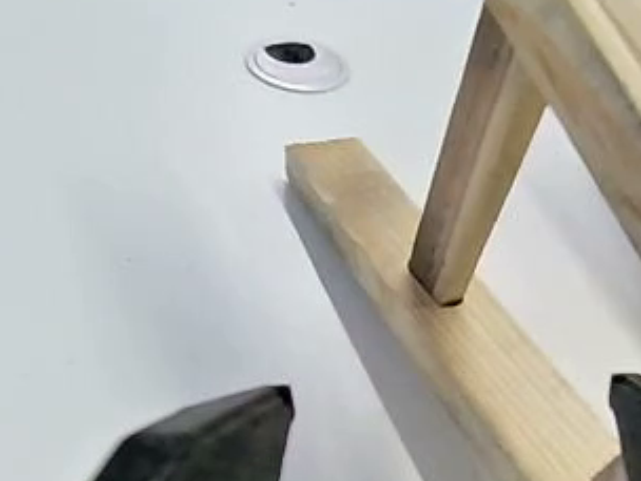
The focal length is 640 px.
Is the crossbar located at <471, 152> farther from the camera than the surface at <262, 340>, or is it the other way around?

The surface at <262, 340> sits farther back.

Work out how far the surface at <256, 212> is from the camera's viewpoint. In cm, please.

About 27.8 cm from the camera.

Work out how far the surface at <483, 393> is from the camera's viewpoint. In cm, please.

About 18.8 cm from the camera.

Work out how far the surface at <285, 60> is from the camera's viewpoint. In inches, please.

Roughly 14.4 in from the viewpoint.

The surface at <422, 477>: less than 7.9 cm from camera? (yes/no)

no

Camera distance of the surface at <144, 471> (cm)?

6.6 cm from the camera.

